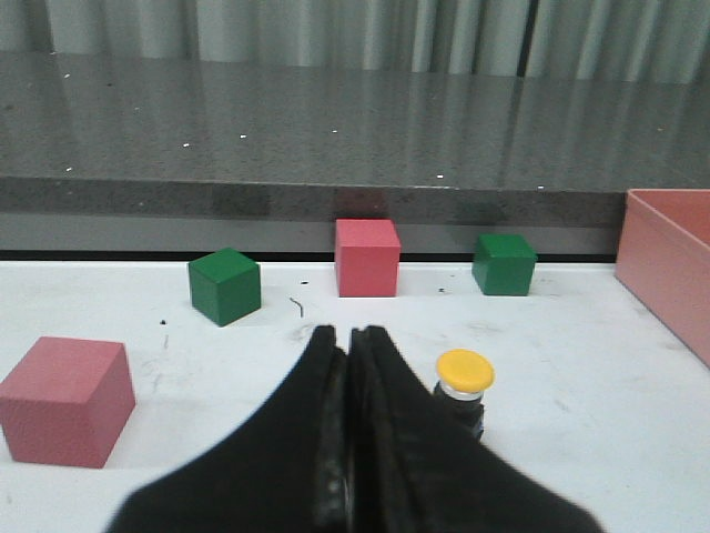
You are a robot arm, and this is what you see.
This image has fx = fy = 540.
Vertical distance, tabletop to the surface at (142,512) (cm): 24.8
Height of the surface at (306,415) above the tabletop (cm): 23.9
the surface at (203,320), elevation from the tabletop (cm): 0.0
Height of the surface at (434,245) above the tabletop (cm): 2.3
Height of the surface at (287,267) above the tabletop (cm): 0.0
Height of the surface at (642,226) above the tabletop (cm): 7.8
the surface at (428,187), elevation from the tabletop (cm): 9.4
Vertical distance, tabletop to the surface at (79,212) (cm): 5.6
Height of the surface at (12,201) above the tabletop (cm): 6.7
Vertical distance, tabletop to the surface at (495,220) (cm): 5.7
